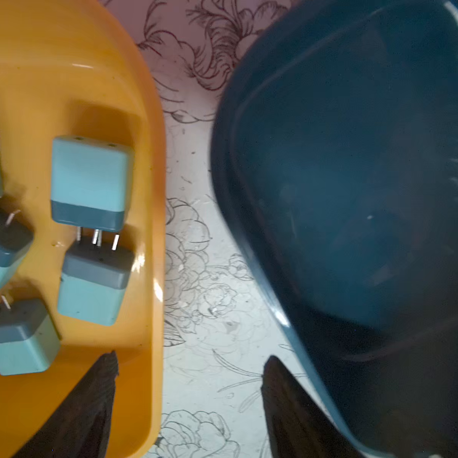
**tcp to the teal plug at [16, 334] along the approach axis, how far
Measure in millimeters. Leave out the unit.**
64

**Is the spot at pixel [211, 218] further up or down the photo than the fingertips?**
Up

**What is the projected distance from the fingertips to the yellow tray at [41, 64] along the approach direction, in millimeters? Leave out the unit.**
104

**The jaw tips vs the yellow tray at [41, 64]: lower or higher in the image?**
Lower

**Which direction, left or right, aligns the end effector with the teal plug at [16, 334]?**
left

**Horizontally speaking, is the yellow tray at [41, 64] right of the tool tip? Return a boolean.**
False

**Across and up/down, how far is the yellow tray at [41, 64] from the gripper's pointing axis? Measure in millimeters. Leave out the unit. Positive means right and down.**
[-85, -98]

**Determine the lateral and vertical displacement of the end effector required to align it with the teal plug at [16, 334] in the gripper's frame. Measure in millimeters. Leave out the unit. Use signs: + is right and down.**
[-122, 55]

